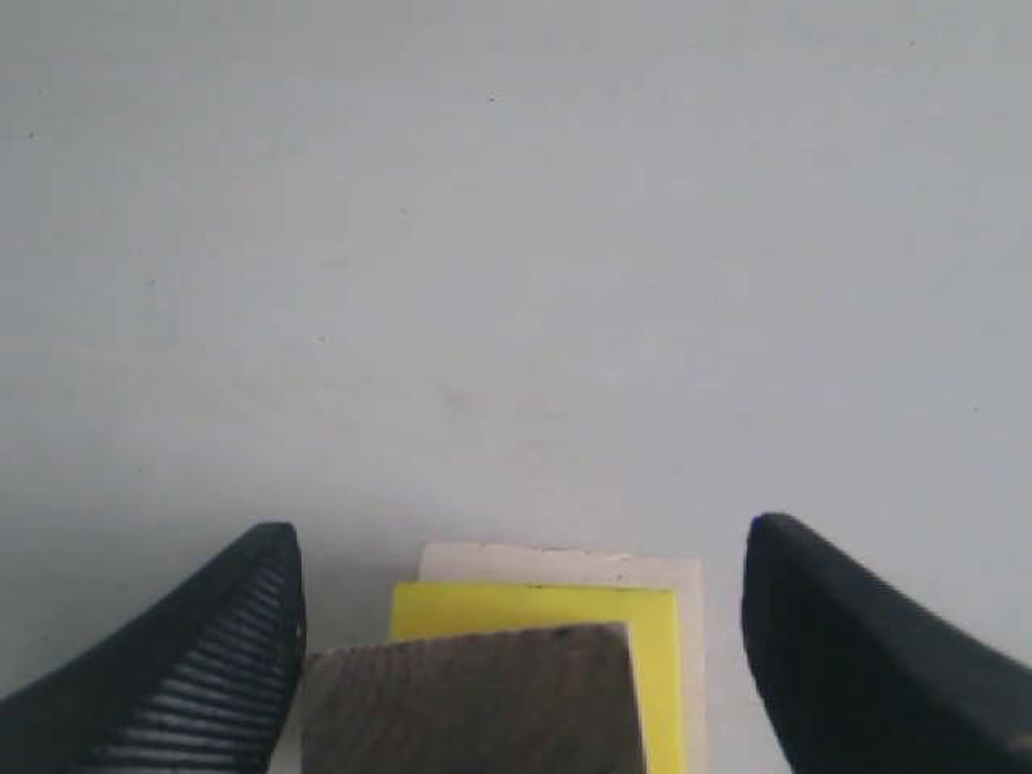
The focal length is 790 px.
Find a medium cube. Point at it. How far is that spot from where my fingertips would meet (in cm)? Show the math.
Where the fingertips would meet: at (523, 578), depth ≈ 12.0 cm
Medium cube: at (468, 702), depth ≈ 11.3 cm
Forward = object depth − fingertip depth = 11.3 − 12.0 = -0.7 cm
Right of the fingertips ≈ -0.8 cm
Down from the fingertips ≈ 1.5 cm
Distance = √(forward² + right² + down²) = √((-0.7)² + (-0.8)² + 1.5²) = 1.8 cm
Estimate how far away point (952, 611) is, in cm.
27.8
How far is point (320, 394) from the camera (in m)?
0.342
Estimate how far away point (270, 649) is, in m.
0.105
